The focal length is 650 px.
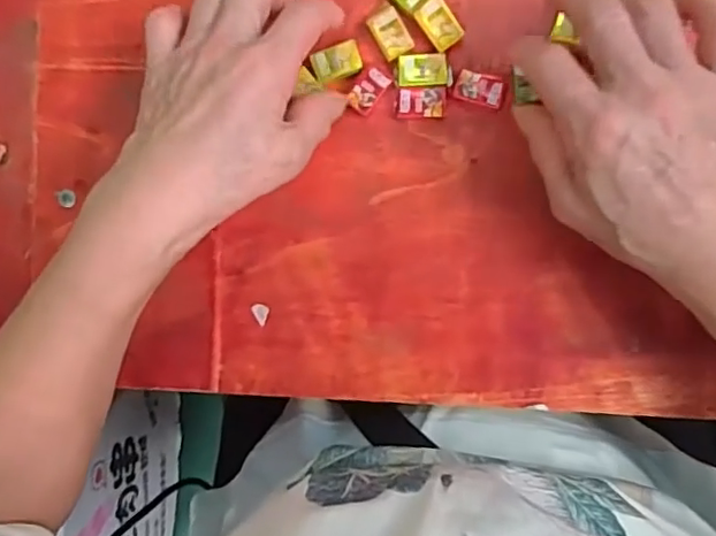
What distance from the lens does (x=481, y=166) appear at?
352 millimetres

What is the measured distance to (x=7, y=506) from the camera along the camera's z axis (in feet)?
0.967

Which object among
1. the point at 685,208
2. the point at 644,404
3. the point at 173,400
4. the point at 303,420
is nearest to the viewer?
the point at 685,208

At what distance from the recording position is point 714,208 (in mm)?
268

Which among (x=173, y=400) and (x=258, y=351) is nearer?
(x=258, y=351)

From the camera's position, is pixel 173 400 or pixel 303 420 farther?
pixel 173 400

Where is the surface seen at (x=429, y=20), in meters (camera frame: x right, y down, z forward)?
(0.038, -0.131, 0.344)

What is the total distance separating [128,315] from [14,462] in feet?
0.270

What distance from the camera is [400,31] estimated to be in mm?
350

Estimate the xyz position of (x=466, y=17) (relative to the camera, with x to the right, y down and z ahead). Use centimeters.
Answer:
(5.9, -13.6, 35.3)

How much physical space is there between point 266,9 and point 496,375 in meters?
0.221

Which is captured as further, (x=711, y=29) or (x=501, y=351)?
(x=501, y=351)

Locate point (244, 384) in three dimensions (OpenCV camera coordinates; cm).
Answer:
(-6.4, 6.6, 36.8)

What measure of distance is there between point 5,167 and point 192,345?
15.4 centimetres

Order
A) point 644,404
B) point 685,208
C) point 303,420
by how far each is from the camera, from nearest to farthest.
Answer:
point 685,208
point 644,404
point 303,420

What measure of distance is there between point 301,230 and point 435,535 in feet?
0.577

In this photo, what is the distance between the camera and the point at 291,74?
0.982 ft

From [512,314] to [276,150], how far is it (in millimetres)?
153

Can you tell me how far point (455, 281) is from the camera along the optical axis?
0.354 meters

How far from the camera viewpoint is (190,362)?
0.370 meters

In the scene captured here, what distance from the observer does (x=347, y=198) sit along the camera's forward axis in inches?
14.14

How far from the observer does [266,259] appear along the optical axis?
366 millimetres

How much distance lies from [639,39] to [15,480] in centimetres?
33.2
